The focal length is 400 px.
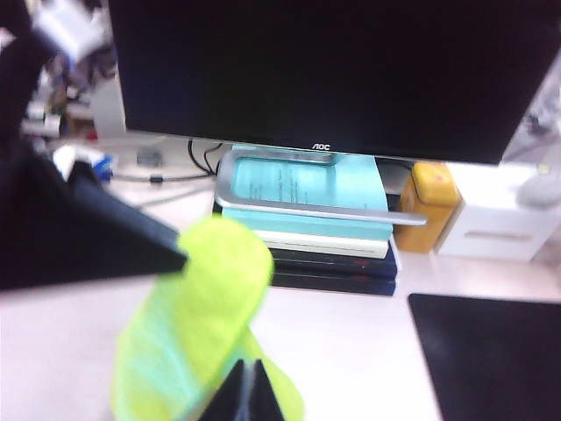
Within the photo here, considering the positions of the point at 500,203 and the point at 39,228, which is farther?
the point at 500,203

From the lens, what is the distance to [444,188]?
0.622 meters

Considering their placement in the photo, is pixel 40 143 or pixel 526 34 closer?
pixel 526 34

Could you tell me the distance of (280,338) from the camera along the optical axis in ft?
1.770

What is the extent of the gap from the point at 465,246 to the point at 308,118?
368 mm

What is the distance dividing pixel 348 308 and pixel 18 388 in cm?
42.3

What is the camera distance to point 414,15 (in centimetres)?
44.0

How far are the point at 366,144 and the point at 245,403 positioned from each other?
50.6 cm

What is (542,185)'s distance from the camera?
0.613 metres

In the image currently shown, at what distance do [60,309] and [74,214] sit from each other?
17.01 inches

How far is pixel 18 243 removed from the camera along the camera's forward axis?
16.2 centimetres

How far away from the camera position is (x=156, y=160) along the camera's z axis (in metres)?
0.767

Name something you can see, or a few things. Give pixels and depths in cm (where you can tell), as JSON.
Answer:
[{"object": "rag", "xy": [202, 325]}, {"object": "yellow container", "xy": [427, 206], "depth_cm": 62.5}]

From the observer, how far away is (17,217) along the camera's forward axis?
0.161 m

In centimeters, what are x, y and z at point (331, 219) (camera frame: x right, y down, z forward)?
(6.8, 1.5, 58.8)

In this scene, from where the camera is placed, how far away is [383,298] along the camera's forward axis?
2.013 ft

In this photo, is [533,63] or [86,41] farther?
[533,63]

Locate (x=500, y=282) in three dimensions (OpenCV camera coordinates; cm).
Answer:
(35.9, 12.3, 66.9)
